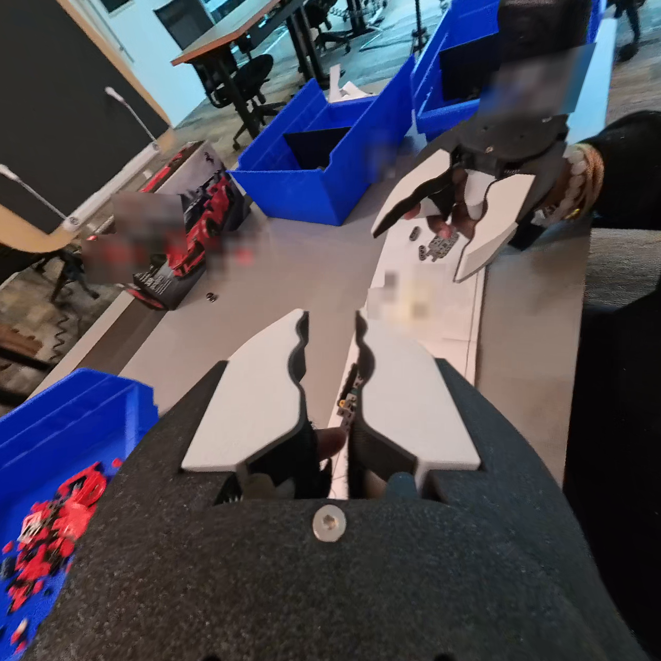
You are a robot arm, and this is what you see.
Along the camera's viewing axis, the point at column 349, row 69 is 113.1 inches out.
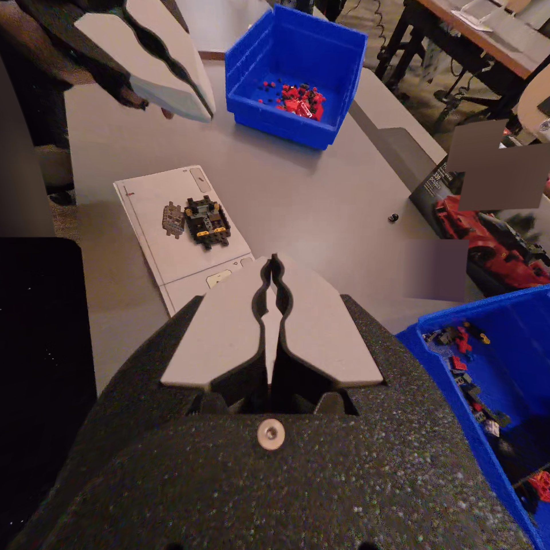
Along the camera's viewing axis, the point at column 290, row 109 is 18.9 inches out.
